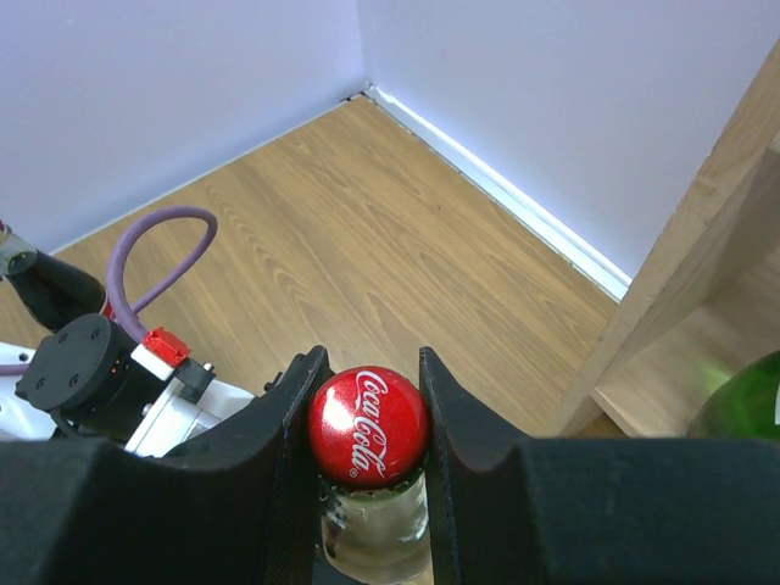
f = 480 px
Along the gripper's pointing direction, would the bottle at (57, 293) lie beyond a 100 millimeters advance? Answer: yes
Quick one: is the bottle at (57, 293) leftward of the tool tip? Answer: yes
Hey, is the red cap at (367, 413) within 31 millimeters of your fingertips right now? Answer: no
